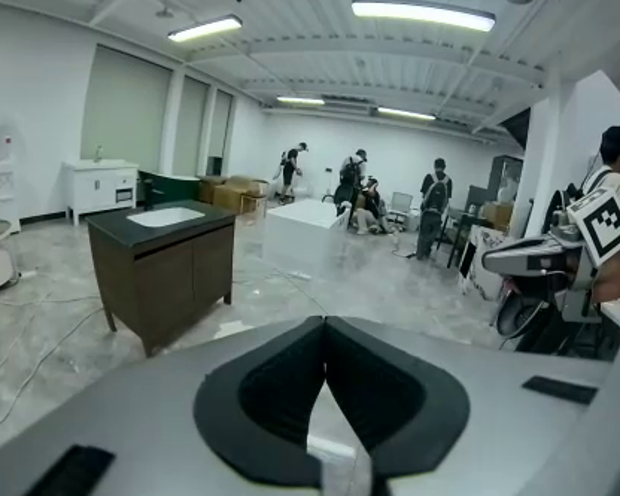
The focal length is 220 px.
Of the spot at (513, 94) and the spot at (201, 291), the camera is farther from the spot at (513, 94).
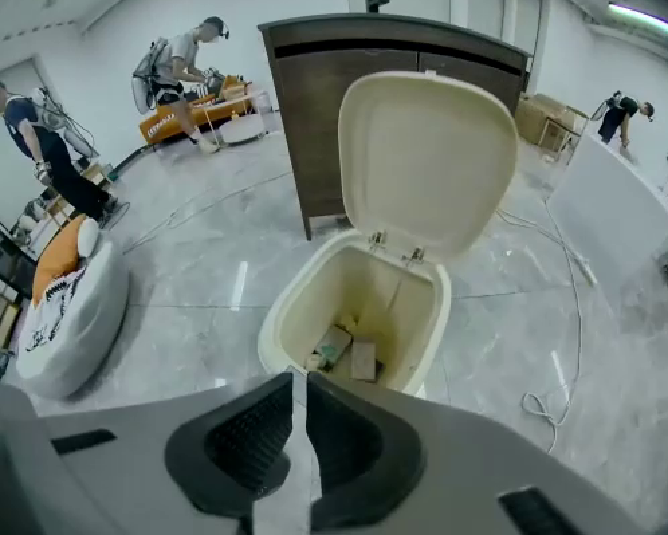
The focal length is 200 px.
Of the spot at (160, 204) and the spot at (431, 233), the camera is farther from the spot at (160, 204).
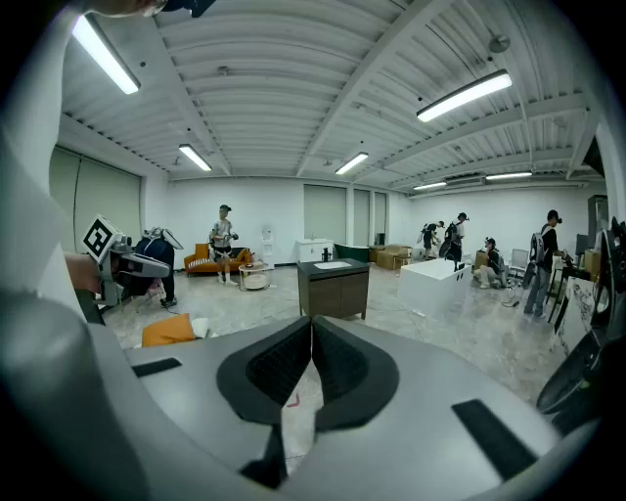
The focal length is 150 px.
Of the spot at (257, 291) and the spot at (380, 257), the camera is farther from the spot at (380, 257).
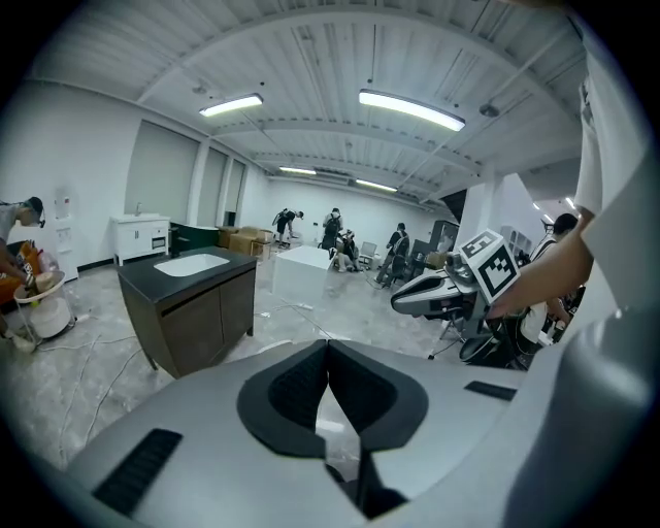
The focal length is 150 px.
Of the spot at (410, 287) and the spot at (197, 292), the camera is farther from the spot at (197, 292).
